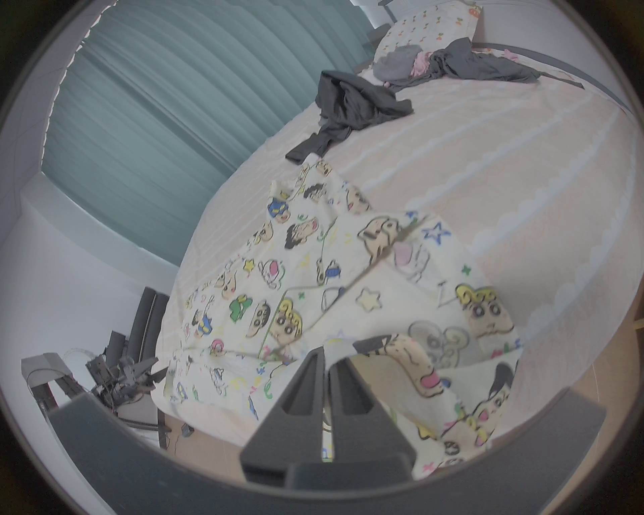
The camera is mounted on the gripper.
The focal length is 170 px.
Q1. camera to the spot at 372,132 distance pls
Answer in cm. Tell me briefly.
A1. Looking through the camera, the spot at 372,132 is about 29.2 cm away.

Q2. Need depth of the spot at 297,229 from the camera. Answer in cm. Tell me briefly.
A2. The spot at 297,229 sits 25.9 cm from the camera.

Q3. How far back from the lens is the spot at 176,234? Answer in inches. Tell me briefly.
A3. Relative to the camera, the spot at 176,234 sits at a depth of 67.7 in.

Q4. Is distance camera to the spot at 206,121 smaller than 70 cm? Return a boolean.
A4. false

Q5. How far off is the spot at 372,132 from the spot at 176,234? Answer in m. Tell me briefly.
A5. The Euclidean distance from the spot at 176,234 to the spot at 372,132 measures 2.358 m.

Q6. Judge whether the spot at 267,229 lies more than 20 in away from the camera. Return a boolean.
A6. false

